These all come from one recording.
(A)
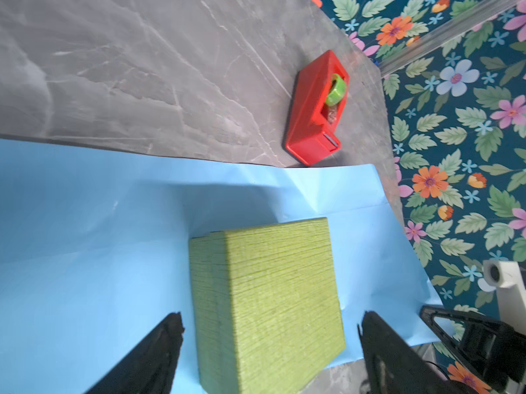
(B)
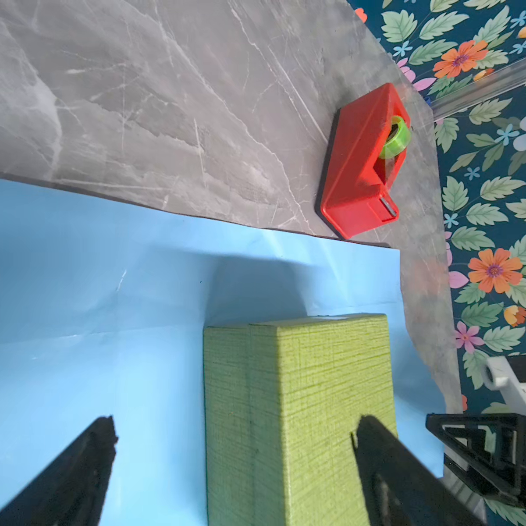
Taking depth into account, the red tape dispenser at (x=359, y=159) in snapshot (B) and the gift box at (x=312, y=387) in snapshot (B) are 23.7 centimeters apart.
